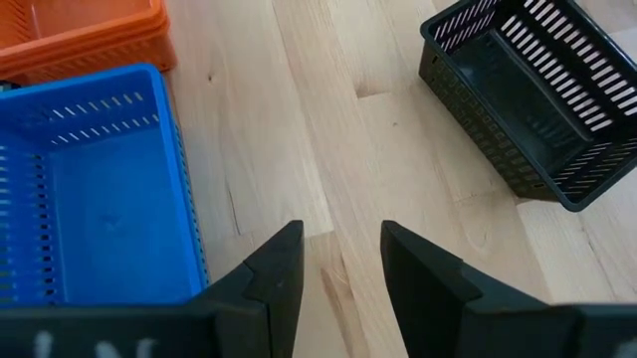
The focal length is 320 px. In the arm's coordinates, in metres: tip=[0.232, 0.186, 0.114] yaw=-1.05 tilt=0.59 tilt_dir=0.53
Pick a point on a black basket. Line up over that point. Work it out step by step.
Black basket: at (528, 99)
Spot straight below the gripper: (332, 246)
Error right in the picture ≈ 0.167 m
Error up in the picture ≈ 0.123 m
Picture right, in the arm's axes = (cos(yaw), sin(yaw)) = (cos(-1.05), sin(-1.05)) = (0.498, -0.867)
Picture up, in the arm's axes = (-sin(yaw), cos(yaw)) = (0.867, 0.498)
Move = error right × picture right + error up × picture up = 0.167 × (0.498, -0.867) + 0.123 × (0.867, 0.498) = (0.190, -0.084) m
Goal = tip + move = (0.232, 0.186) + (0.190, -0.084) = (0.422, 0.102) m
Length of the move = √(0.190² + (-0.084)²) = 0.208 m
Lined up already (within 0.02 m)? 0.208 ≥ 0.02, so no
